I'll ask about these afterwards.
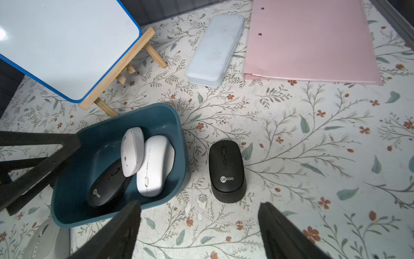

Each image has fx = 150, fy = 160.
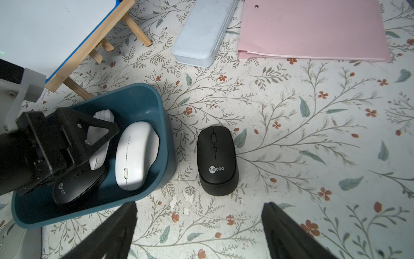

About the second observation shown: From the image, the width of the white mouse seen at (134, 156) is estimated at 6.3 cm.
